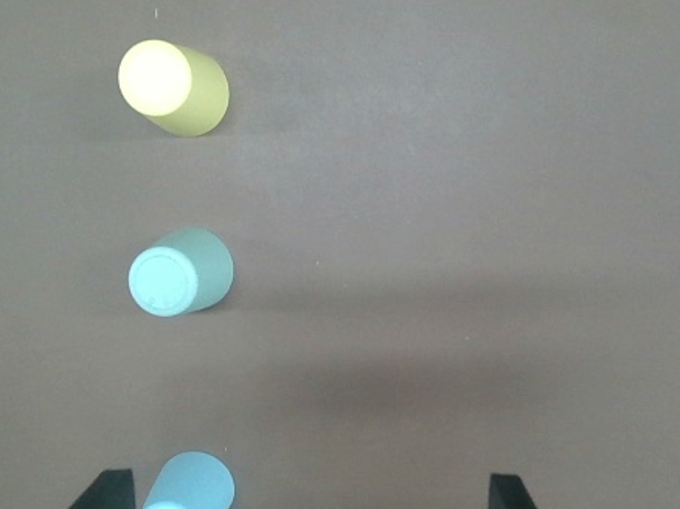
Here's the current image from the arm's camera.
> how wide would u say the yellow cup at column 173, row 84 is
0.065 m
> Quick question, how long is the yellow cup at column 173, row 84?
0.096 m
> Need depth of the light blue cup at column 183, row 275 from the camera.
0.471 m
